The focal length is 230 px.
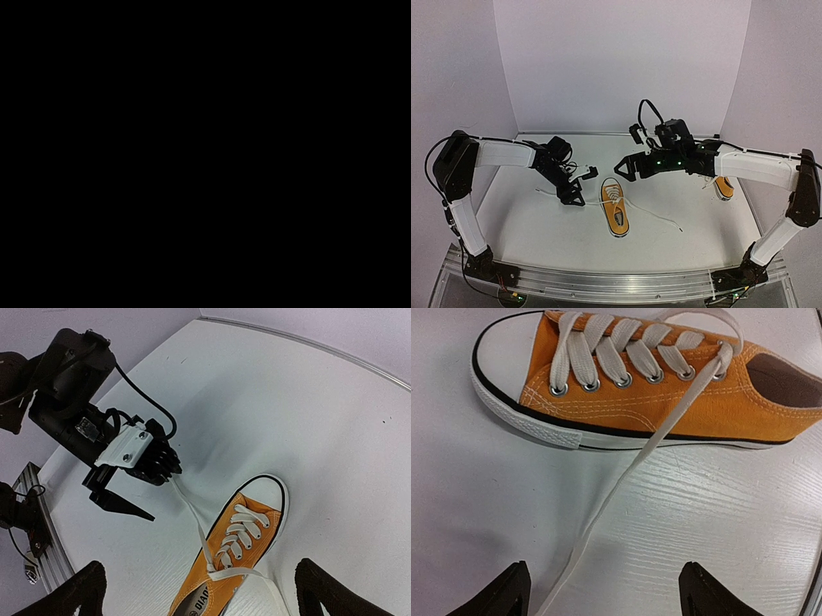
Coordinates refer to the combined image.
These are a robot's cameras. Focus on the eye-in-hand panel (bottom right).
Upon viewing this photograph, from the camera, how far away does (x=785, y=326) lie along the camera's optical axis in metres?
0.201

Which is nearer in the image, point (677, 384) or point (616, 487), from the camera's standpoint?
point (677, 384)

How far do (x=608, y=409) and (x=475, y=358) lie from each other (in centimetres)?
8.3

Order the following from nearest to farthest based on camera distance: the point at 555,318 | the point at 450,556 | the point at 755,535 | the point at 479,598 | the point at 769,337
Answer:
the point at 479,598
the point at 555,318
the point at 450,556
the point at 755,535
the point at 769,337

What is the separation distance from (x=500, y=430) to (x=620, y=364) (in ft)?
0.307

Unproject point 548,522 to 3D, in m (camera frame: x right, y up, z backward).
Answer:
(-0.044, -0.040, -0.143)

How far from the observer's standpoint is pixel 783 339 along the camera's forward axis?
7.72 inches

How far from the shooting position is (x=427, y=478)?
131mm

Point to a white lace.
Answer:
[667, 425]

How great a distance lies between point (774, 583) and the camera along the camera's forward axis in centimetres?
16.6

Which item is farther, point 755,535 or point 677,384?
point 755,535

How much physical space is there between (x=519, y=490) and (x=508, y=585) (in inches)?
3.12

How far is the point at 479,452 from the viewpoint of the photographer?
140 millimetres

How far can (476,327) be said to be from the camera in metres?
0.146

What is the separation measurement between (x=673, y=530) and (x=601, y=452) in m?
0.075

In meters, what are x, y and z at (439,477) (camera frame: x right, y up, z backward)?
(-0.129, -0.012, -0.133)

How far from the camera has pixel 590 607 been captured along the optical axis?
0.462 feet

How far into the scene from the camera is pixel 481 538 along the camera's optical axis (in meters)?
0.134
